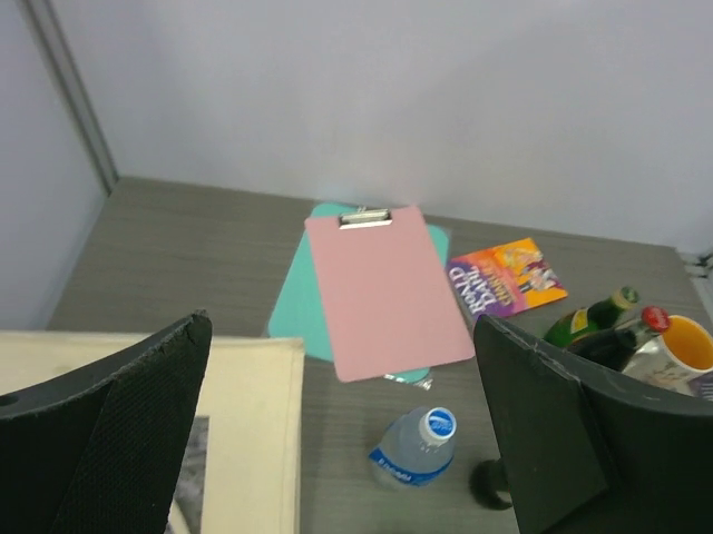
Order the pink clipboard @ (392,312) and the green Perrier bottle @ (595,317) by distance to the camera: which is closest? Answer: the green Perrier bottle
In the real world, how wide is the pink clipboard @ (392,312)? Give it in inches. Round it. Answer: 8 in
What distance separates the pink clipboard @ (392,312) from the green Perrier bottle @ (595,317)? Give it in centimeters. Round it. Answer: 29 cm
